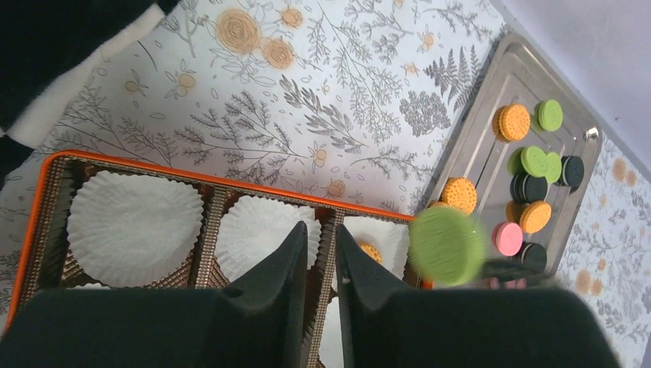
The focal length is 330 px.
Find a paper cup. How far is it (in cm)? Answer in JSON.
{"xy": [134, 220], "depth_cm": 26.5}
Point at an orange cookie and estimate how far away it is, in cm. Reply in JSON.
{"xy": [536, 214], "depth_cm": 44.0}
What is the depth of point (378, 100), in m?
0.36
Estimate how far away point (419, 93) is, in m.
0.38
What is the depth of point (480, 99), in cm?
40.7
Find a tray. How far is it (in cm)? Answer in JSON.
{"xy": [523, 82], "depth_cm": 45.1}
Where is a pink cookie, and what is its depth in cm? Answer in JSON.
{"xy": [507, 237], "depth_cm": 43.6}
